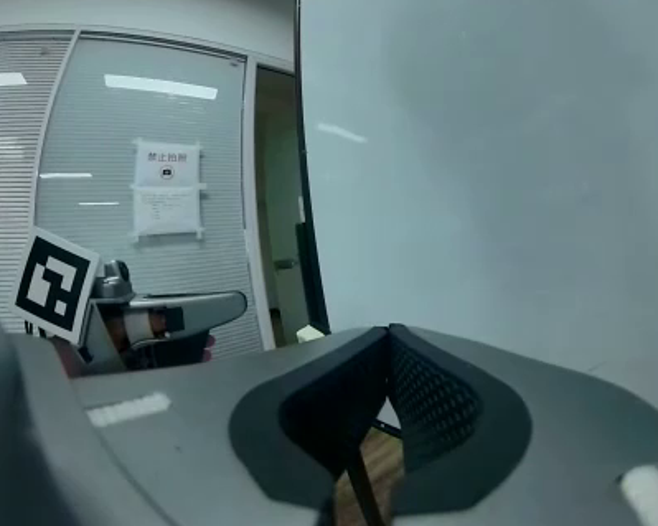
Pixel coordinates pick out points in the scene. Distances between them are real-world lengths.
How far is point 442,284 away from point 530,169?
134 millimetres

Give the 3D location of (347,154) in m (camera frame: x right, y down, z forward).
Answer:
(0.020, -0.141, 0.305)

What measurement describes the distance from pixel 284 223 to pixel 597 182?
153.4 centimetres

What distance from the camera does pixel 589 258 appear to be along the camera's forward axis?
0.119m

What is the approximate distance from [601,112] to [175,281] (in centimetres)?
146.9

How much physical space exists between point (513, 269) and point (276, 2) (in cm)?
233.4

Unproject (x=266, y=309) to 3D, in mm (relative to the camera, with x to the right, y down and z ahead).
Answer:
(-342, 253, 1408)

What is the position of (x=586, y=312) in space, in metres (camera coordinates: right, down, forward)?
(0.185, 0.049, 0.127)

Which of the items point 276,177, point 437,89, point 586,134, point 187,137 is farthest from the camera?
point 276,177

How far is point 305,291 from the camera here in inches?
16.60

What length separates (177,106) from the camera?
1.143 m

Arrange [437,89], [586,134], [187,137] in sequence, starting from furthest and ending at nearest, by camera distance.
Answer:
[187,137], [437,89], [586,134]

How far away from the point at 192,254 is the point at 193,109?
0.777 meters

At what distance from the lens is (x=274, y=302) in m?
1.735

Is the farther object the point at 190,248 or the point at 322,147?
the point at 190,248

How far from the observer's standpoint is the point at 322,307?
405mm

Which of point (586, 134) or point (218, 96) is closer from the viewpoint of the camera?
point (586, 134)

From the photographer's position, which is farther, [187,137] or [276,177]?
[276,177]

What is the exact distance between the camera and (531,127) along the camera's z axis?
130 millimetres

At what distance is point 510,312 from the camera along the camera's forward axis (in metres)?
0.178

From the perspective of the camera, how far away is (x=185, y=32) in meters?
1.073

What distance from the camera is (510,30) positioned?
11.5 cm

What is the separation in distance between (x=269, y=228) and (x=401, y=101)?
4.475 feet
